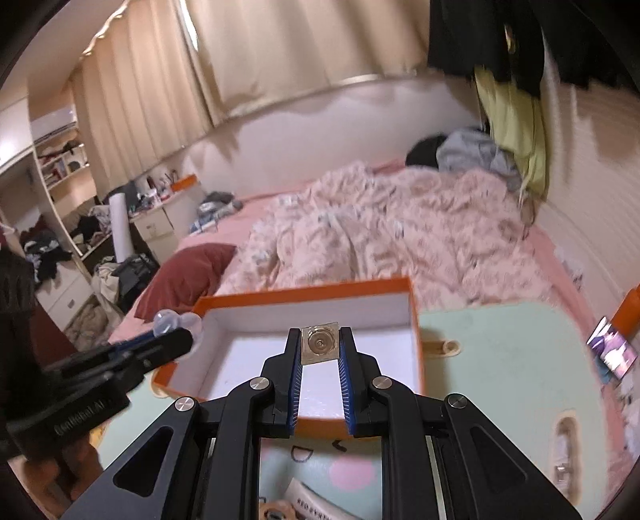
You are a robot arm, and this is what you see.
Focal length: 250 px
Q1. So how much further back is pixel (x=231, y=118) than pixel (x=455, y=416), then?
A1. The depth of pixel (x=231, y=118) exceeds that of pixel (x=455, y=416) by 1.171 m.

Q2. Depth check: which is nearer the camera, pixel (x=413, y=313) or pixel (x=373, y=334)?
A2. Depth-wise, of pixel (x=413, y=313) and pixel (x=373, y=334), the nearer is pixel (x=413, y=313).

Q3. How far from the camera would you say pixel (x=207, y=79) is?
A3. From the look of it, pixel (x=207, y=79) is 1.015 m from the camera.

Q4. What distance is pixel (x=203, y=375) from the camera at?
A4. Pixel (x=203, y=375) is at a depth of 0.253 m.

Q5. what is distance of pixel (x=257, y=119) to the camera
A5. From the look of it, pixel (x=257, y=119) is 1.230 m from the camera.

Q6. What's the length of the vector from pixel (x=373, y=334) to pixel (x=203, y=375)?
A6. The distance of pixel (x=373, y=334) from pixel (x=203, y=375) is about 0.204 m.

